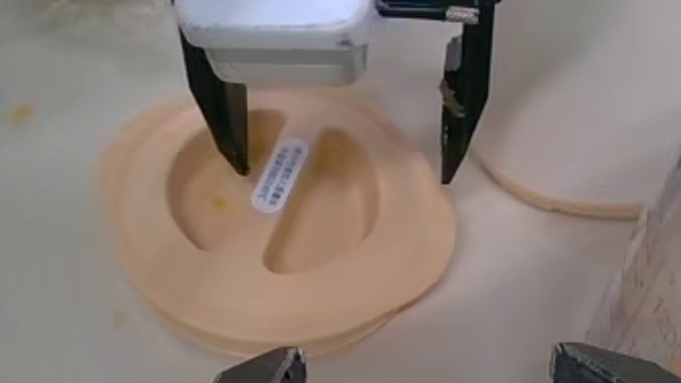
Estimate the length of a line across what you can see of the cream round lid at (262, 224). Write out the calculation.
Actual size ≈ 13.1 cm
Edge pixels: (113, 240), (450, 205)
Size in pixels = √((450 − 113)² + (240 − 205)²) = 339 px
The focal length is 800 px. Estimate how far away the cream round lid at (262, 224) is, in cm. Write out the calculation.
Depth = focal length × actual size / size in pixels = 800 × 13.1 / 339 = 30.9 cm
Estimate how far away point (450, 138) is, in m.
0.274
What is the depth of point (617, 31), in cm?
26.7
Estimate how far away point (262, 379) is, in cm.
8.2
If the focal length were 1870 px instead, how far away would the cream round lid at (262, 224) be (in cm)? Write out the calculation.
Depth = focal length × actual size / size in pixels = 1870 × 13.1 / 339 = 72.3 cm
